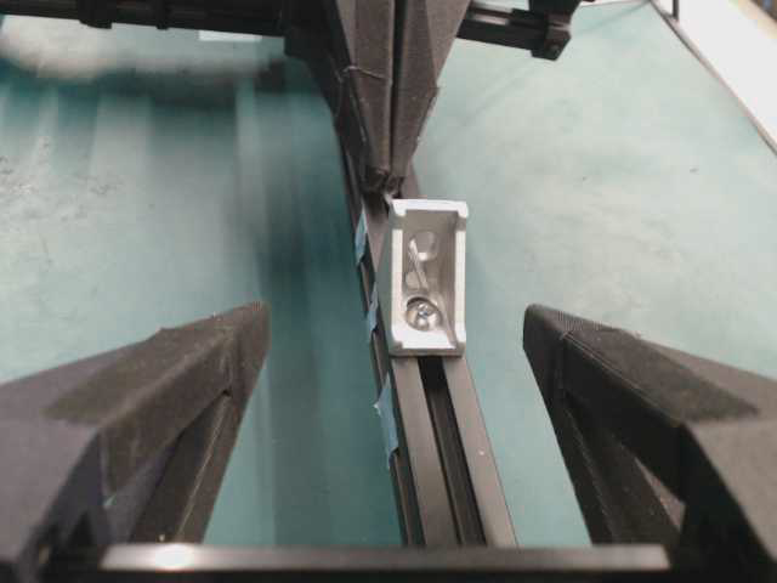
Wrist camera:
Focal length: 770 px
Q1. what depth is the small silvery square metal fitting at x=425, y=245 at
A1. Approx. 19.9 cm

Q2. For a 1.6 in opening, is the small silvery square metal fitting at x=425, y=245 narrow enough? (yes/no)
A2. Yes

